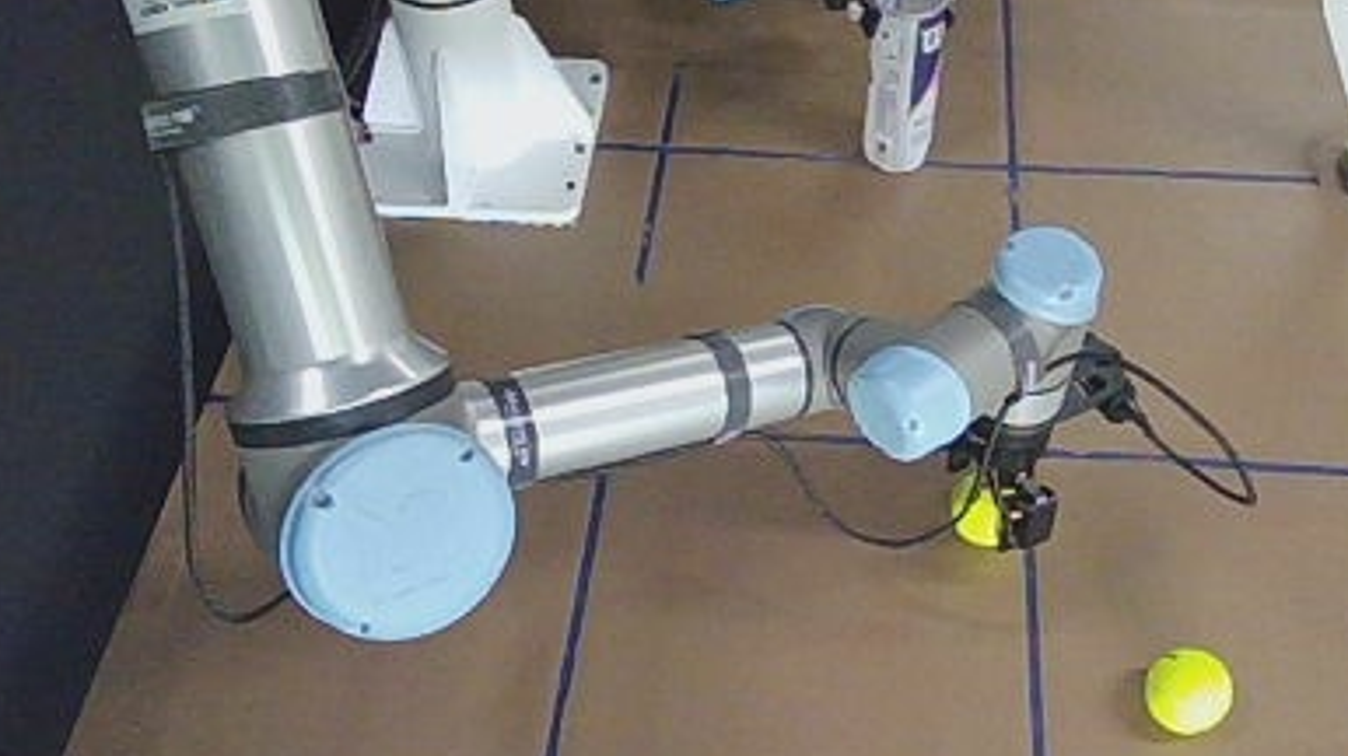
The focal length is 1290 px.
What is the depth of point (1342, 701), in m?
1.085
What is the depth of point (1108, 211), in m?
1.426
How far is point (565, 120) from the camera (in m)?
1.453
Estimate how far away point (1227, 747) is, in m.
1.063
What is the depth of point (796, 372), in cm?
94.4
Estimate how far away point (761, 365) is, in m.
0.930
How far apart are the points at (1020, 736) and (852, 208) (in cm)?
63.5
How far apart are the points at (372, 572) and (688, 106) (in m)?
1.006
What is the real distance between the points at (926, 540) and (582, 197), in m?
0.557
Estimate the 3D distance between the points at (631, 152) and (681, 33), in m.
0.221
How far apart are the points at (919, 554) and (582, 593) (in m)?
0.303
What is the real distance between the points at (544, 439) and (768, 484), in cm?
39.7
